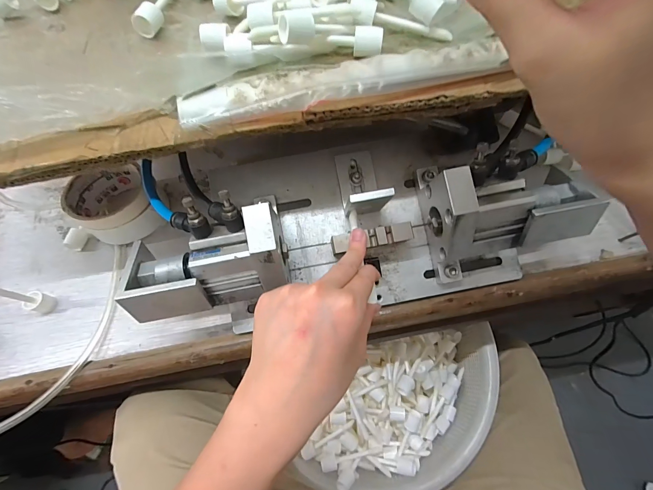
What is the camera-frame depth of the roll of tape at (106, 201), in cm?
34.3
